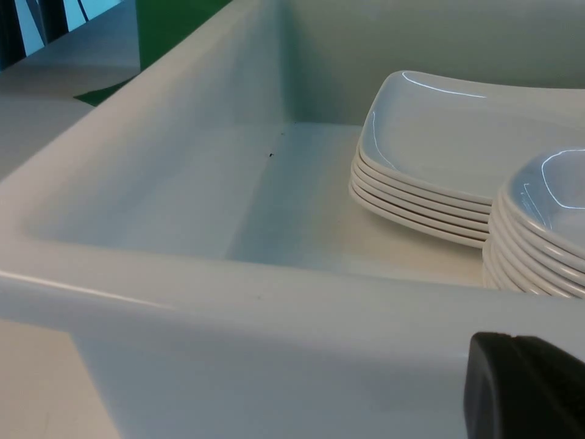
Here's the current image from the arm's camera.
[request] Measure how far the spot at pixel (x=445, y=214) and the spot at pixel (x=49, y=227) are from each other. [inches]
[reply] Approx. 10.5 in
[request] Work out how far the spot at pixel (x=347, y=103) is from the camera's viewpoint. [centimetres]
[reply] Approx. 59.7 cm
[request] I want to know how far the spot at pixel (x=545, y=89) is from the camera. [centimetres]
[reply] Approx. 53.5 cm
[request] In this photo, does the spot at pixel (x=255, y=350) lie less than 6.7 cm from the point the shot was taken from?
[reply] No
